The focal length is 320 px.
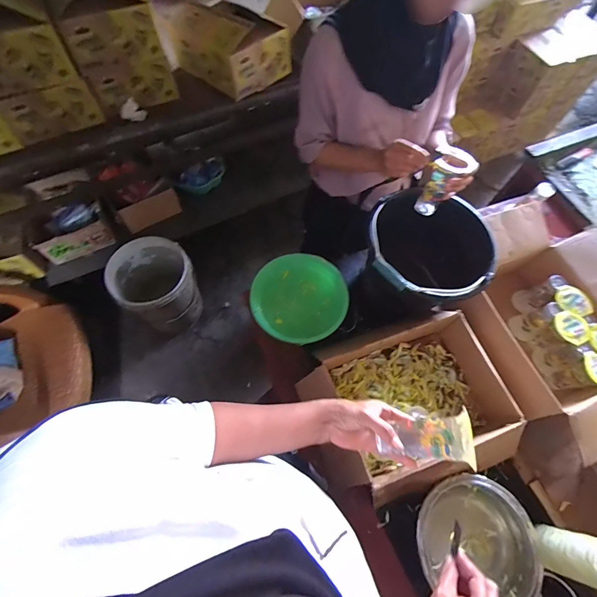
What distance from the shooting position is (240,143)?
1.304 m

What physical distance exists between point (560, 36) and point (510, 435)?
207.4 centimetres

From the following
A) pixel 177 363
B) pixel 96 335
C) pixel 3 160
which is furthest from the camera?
pixel 177 363

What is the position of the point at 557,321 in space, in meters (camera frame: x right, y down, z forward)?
(0.592, 0.052, 0.743)

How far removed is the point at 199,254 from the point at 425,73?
1.211m

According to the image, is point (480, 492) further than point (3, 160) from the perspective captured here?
No

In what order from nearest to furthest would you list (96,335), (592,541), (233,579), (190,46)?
(233,579) → (592,541) → (190,46) → (96,335)

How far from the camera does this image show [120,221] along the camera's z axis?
1.286 metres

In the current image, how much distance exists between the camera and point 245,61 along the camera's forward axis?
990 mm

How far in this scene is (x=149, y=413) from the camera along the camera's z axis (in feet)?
1.060

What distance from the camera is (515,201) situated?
0.987m

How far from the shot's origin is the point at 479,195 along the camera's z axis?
6.833 feet

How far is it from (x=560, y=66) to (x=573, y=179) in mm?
784

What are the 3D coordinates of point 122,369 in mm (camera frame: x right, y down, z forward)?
(-804, 324, 1483)

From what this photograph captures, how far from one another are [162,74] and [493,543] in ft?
4.815

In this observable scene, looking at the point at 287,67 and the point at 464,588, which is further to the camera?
the point at 287,67

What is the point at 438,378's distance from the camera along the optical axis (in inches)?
30.38

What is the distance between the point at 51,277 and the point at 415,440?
1345 millimetres

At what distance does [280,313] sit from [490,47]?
1610mm

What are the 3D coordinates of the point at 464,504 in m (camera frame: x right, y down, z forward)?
(0.337, 0.418, 0.661)

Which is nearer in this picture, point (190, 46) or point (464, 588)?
point (464, 588)

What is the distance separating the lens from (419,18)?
1.879ft

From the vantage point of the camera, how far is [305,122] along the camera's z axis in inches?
28.75
